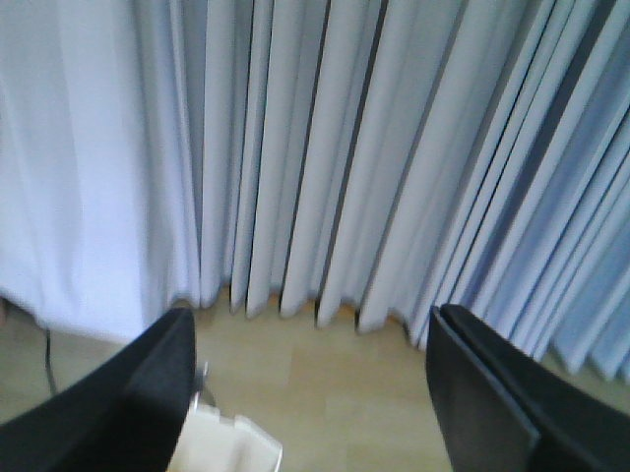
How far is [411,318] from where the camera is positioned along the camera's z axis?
1.46m

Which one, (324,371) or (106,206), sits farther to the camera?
(324,371)

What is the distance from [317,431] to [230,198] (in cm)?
63.6

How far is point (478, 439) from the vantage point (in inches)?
3.62

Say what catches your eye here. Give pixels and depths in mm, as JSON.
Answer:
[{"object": "bin", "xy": [231, 443], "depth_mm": 727}]

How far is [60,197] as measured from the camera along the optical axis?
1.09 meters

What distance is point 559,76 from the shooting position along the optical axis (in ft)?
3.24

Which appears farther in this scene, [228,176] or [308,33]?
[228,176]

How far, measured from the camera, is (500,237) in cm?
124.6

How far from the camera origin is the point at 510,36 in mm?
984

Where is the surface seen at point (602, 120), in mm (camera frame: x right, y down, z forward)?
(598, -209, 1034)

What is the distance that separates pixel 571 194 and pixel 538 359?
54.1cm

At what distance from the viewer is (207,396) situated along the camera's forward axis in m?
1.28

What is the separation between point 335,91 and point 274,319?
0.77m

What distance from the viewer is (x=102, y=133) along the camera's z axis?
1032 millimetres

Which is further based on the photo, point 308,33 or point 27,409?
point 27,409

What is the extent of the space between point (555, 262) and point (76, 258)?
1.18m

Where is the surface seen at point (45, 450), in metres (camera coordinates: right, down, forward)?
(-0.034, 0.029, 0.062)
